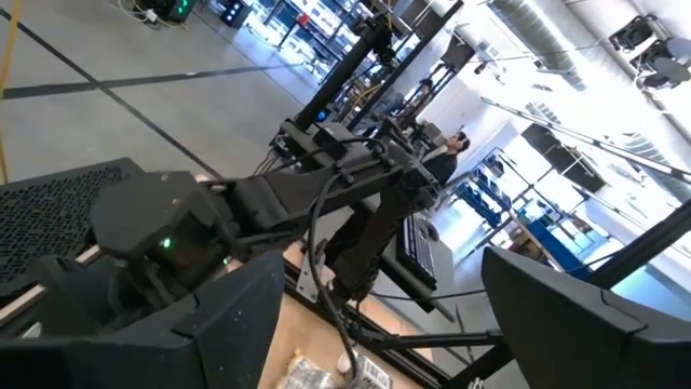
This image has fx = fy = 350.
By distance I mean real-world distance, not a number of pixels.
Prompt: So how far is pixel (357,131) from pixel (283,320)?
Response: 0.56 m

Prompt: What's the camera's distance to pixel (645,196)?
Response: 4.38 m

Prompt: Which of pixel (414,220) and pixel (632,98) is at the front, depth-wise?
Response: pixel (414,220)

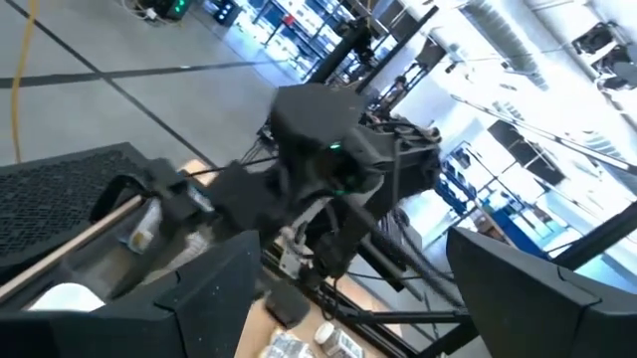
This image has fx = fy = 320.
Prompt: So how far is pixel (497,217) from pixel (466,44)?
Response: 2.50 m

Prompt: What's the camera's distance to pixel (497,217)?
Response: 4.42 m

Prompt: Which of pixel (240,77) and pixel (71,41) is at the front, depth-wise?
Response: pixel (71,41)

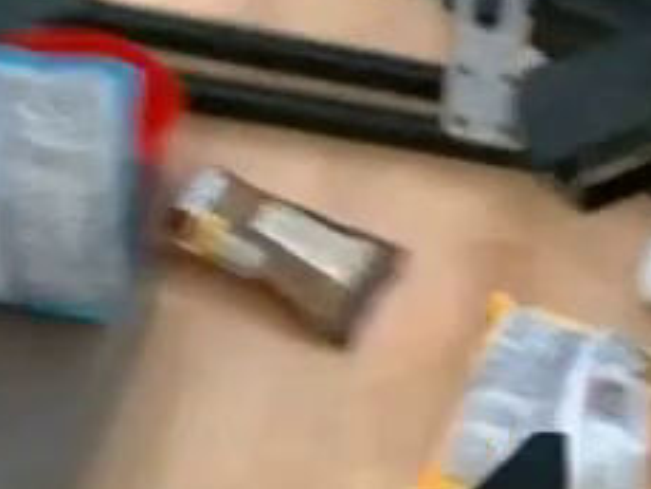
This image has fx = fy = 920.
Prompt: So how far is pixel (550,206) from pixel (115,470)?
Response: 0.31 m

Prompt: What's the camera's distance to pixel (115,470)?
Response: 0.46 m

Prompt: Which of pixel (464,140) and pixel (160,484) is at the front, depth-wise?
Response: pixel (160,484)

